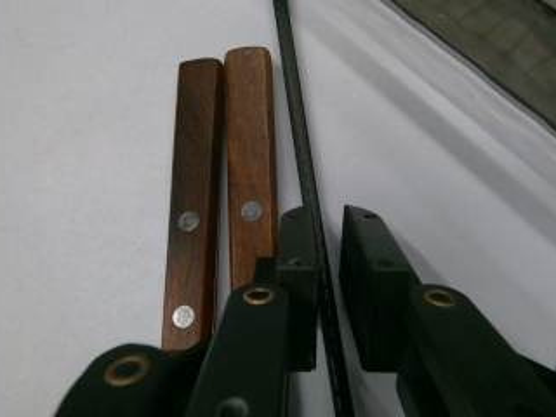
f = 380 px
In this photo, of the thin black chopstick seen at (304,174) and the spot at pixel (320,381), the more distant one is the thin black chopstick seen at (304,174).
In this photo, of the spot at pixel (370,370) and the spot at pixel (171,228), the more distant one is the spot at pixel (171,228).
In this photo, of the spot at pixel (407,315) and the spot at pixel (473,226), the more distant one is the spot at pixel (473,226).
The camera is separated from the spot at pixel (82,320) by 11.0cm.
